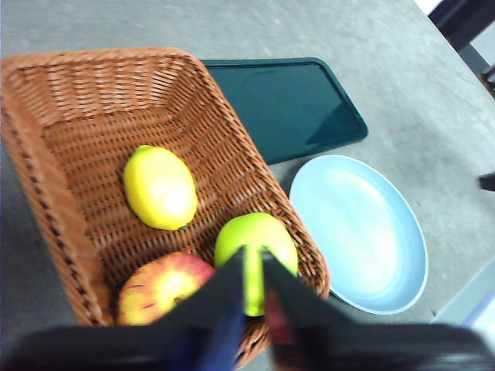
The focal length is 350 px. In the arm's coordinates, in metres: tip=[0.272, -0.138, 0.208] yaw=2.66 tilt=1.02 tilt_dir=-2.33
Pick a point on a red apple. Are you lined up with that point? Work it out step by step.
Red apple: at (161, 285)
Going straight down, the gripper lands at: (156, 347)
Offset right in the image ≈ -0.015 m
Offset up in the image ≈ 0.024 m
Image right, in the arm's axes = (cos(yaw), sin(yaw)) = (cos(2.66), sin(2.66)) = (-0.886, 0.463)
Image up, in the arm's axes = (-sin(yaw), cos(yaw)) = (-0.463, -0.886)
Move = offset right × image right + offset up × image up = -0.015 × (-0.886, 0.463) + 0.024 × (-0.463, -0.886) = (0.002, -0.028) m
Target = tip + move = (0.272, -0.138) + (0.002, -0.028) = (0.274, -0.166) m
Distance to move = √(0.002² + (-0.028)²) = 0.028 m
Lined up (within 0.02 m)? 0.028 ≥ 0.02, so no
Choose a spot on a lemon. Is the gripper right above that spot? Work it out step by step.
Lemon: at (159, 188)
Going straight down, the gripper lands at: (156, 347)
Offset right in the image ≈ -0.026 m
Offset up in the image ≈ 0.105 m
Image right, in the arm's axes = (cos(yaw), sin(yaw)) = (cos(2.66), sin(2.66)) = (-0.886, 0.463)
Image up, in the arm's axes = (-sin(yaw), cos(yaw)) = (-0.463, -0.886)
Move = offset right × image right + offset up × image up = -0.026 × (-0.886, 0.463) + 0.105 × (-0.463, -0.886) = (-0.026, -0.105) m
Target = tip + move = (0.272, -0.138) + (-0.026, -0.105) = (0.246, -0.243) m
Distance to move = √((-0.026)² + (-0.105)²) = 0.108 m
Lined up (within 0.02 m)? 0.108 ≥ 0.02, so no
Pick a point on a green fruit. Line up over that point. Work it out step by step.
Green fruit: at (257, 236)
Going straight down, the gripper lands at: (156, 347)
Offset right in the image ≈ 0.055 m
Offset up in the image ≈ 0.074 m
Image right, in the arm's axes = (cos(yaw), sin(yaw)) = (cos(2.66), sin(2.66)) = (-0.886, 0.463)
Image up, in the arm's axes = (-sin(yaw), cos(yaw)) = (-0.463, -0.886)
Move = offset right × image right + offset up × image up = 0.055 × (-0.886, 0.463) + 0.074 × (-0.463, -0.886) = (-0.083, -0.040) m
Target = tip + move = (0.272, -0.138) + (-0.083, -0.040) = (0.189, -0.178) m
Distance to move = √((-0.083)² + (-0.040)²) = 0.092 m
Lined up before moving (within 0.02 m)? 0.092 ≥ 0.02, so no
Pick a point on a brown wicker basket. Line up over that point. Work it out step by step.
Brown wicker basket: at (73, 93)
Going straight down, the gripper lands at: (156, 347)
Offset right in the image ≈ -0.113 m
Offset up in the image ≈ 0.203 m
Image right, in the arm's axes = (cos(yaw), sin(yaw)) = (cos(2.66), sin(2.66)) = (-0.886, 0.463)
Image up, in the arm's axes = (-sin(yaw), cos(yaw)) = (-0.463, -0.886)
Move = offset right × image right + offset up × image up = -0.113 × (-0.886, 0.463) + 0.203 × (-0.463, -0.886) = (0.006, -0.232) m
Target = tip + move = (0.272, -0.138) + (0.006, -0.232) = (0.278, -0.370) m
Distance to move = √(0.006² + (-0.232)²) = 0.232 m
Lined up before moving (within 0.02 m)? 0.232 ≥ 0.02, so no
